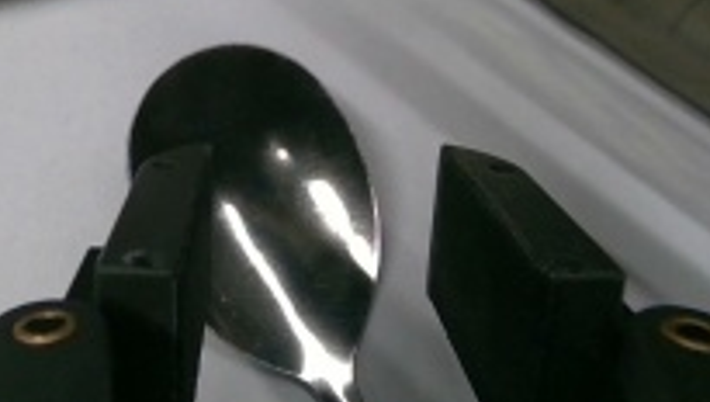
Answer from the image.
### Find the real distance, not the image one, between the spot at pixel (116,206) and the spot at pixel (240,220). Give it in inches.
1.2 inches

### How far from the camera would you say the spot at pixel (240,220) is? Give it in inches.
4.1 inches

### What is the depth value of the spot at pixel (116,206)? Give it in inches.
4.8 inches

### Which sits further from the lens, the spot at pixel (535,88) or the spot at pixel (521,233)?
The spot at pixel (535,88)

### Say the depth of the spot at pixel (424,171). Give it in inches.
5.0 inches

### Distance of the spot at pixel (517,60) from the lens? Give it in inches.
5.3 inches

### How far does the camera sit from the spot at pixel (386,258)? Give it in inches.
4.8 inches

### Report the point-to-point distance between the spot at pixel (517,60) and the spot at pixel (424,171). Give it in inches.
1.1 inches

